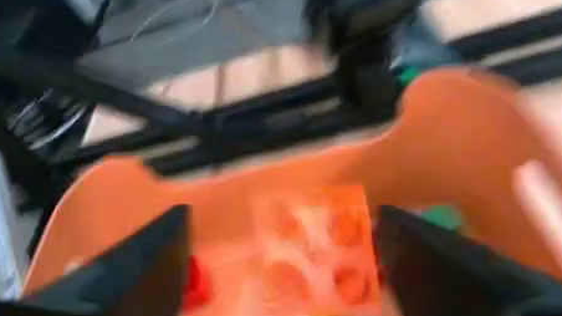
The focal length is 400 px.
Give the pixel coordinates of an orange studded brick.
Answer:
(317, 253)

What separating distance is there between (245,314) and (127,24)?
280.6 centimetres

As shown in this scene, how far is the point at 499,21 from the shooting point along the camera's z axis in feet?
1.451

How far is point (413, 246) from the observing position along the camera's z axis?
87mm

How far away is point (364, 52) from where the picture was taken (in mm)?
333

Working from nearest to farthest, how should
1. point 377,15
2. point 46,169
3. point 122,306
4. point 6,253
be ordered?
point 122,306 < point 377,15 < point 6,253 < point 46,169

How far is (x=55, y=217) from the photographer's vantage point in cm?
23.9

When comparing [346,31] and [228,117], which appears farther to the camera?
[228,117]

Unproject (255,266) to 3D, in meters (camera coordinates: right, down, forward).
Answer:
(-0.021, 0.085, 0.317)

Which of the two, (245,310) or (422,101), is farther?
(245,310)

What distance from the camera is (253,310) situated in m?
0.297

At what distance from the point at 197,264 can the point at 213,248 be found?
0.061ft

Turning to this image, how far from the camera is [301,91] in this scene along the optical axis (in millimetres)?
416

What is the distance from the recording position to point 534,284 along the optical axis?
6.7 centimetres

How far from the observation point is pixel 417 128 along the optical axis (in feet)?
0.835

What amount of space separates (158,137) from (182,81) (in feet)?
0.442

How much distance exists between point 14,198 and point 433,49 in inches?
18.08

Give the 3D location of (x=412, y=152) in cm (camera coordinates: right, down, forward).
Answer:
(8.4, -0.4, 26.7)
